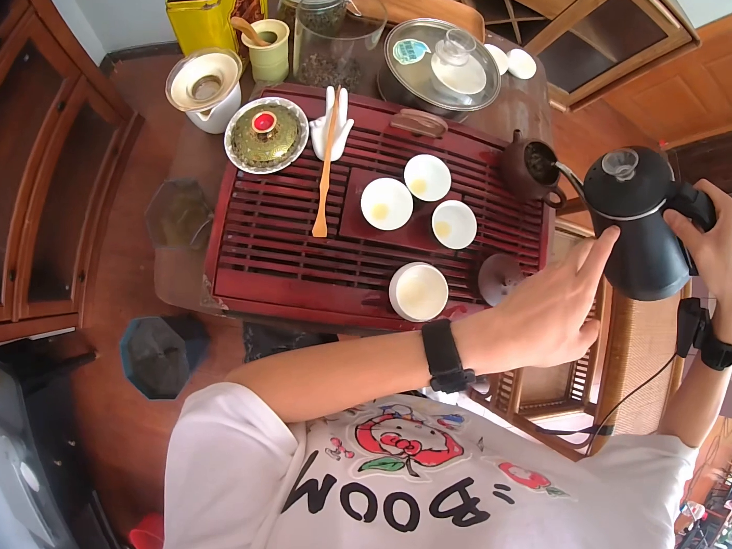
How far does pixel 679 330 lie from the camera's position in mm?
217

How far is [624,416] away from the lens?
0.525 meters

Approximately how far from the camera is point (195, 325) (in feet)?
3.248

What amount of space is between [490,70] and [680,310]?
39.9 centimetres

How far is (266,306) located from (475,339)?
0.705ft

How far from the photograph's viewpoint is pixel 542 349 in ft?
0.706

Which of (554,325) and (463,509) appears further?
(554,325)

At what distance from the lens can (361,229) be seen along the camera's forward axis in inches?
14.20

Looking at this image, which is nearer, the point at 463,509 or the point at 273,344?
the point at 463,509

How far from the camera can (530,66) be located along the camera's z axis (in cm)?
44.3

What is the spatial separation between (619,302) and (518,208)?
0.402 m

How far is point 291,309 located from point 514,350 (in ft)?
0.737

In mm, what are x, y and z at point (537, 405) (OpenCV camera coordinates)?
(655, 514, 1045)

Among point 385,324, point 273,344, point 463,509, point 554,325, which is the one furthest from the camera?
point 273,344

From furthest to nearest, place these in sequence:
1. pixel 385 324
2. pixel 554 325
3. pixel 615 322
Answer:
pixel 615 322
pixel 385 324
pixel 554 325

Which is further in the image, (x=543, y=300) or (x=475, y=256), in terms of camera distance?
(x=475, y=256)

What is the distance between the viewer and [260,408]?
0.228 meters

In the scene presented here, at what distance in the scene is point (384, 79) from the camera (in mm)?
398

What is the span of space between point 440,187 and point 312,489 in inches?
12.28

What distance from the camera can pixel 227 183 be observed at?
1.074 feet

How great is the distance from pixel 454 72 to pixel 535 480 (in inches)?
20.67

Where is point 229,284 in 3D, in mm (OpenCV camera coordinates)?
(-148, 10, 326)

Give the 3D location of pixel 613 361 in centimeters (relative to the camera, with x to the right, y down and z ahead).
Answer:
(54.5, 19.4, 53.7)
